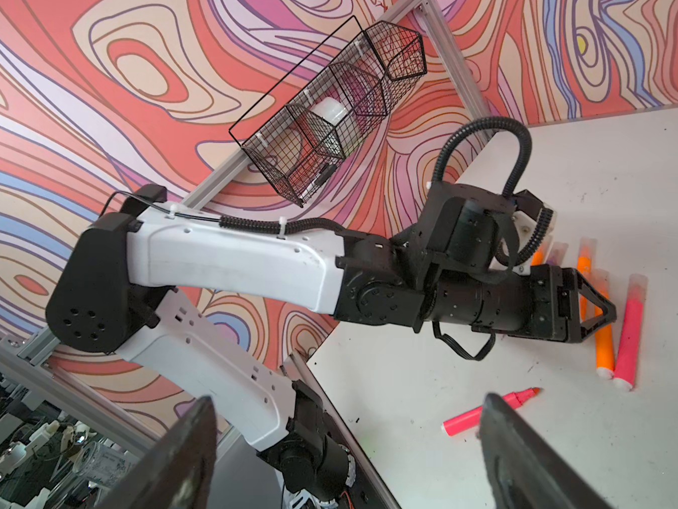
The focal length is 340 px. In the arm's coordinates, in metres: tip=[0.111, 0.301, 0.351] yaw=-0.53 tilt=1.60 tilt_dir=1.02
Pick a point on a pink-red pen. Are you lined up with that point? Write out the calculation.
Pink-red pen: at (467, 421)
Where the gripper would land if lowered vertically: below the image
Error right in the image ≈ -0.049 m
Error up in the image ≈ 0.204 m
Image right, in the arm's axes = (cos(yaw), sin(yaw)) = (cos(-0.53), sin(-0.53)) = (0.863, -0.506)
Image up, in the arm's axes = (-sin(yaw), cos(yaw)) = (0.506, 0.863)
Move = error right × image right + error up × image up = -0.049 × (0.863, -0.506) + 0.204 × (0.506, 0.863) = (0.061, 0.201) m
New position = tip + move = (0.111, 0.301) + (0.061, 0.201) = (0.172, 0.502) m
Length of the move = √(0.061² + 0.201²) = 0.210 m
Lined up (within 0.02 m)? 0.210 ≥ 0.02, so no
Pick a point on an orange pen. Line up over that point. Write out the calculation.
Orange pen: at (604, 352)
Where the gripper would land if lowered vertically: below the image
Error right in the image ≈ 0.117 m
Error up in the image ≈ 0.204 m
Image right, in the arm's axes = (cos(yaw), sin(yaw)) = (cos(-0.53), sin(-0.53)) = (0.863, -0.506)
Image up, in the arm's axes = (-sin(yaw), cos(yaw)) = (0.506, 0.863)
Move = error right × image right + error up × image up = 0.117 × (0.863, -0.506) + 0.204 × (0.506, 0.863) = (0.204, 0.117) m
New position = tip + move = (0.111, 0.301) + (0.204, 0.117) = (0.315, 0.418) m
Length of the move = √(0.204² + 0.117²) = 0.235 m
Lined up before the move (within 0.02 m)? 0.235 ≥ 0.02, so no
